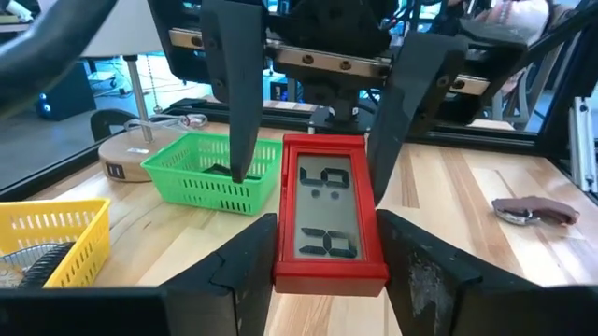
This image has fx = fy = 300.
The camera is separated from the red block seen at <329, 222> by 10.3 cm.
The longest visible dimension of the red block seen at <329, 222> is 6.0 cm.
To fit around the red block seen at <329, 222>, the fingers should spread 3.3 cm.
